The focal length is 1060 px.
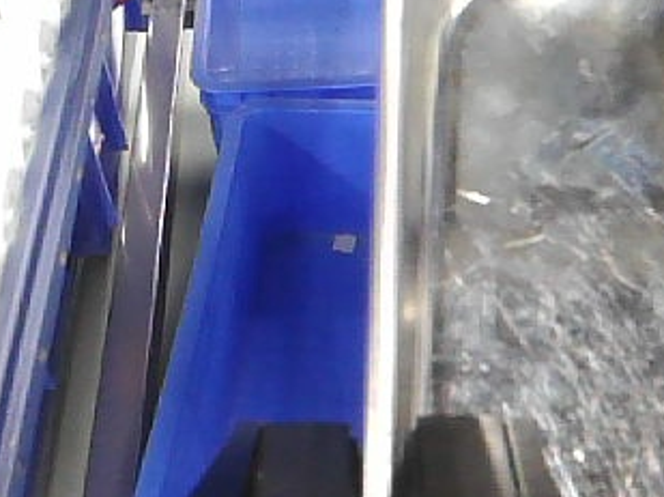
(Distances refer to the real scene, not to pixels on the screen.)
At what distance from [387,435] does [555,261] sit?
0.08 m

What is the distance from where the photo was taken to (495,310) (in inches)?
7.09

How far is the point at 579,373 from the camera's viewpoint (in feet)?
0.58

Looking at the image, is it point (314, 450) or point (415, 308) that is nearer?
point (314, 450)

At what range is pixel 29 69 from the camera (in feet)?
1.23

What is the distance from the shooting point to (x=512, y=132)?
0.640ft

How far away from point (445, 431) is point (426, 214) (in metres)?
0.08

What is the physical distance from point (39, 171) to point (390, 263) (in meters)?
0.21

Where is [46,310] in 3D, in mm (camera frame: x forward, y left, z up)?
(293, 78, -17)

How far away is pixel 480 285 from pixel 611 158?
0.121 feet

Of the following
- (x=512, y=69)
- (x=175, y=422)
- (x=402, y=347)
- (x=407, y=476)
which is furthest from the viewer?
(x=175, y=422)

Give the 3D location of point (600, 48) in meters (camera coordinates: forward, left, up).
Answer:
(0.200, -0.051, 0.038)

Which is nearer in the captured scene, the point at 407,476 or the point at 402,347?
the point at 407,476

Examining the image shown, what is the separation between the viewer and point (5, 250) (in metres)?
0.31

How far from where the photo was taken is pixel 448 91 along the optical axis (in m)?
0.20

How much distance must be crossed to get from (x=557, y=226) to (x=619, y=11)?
0.05m

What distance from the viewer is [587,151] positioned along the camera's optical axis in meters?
0.19

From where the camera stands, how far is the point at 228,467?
10.8 cm

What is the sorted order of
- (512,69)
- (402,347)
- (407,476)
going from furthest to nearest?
1. (512,69)
2. (402,347)
3. (407,476)

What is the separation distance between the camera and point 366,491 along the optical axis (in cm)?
10.6

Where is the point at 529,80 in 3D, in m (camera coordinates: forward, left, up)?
(0.199, -0.038, 0.032)

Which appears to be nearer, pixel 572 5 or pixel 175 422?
pixel 572 5
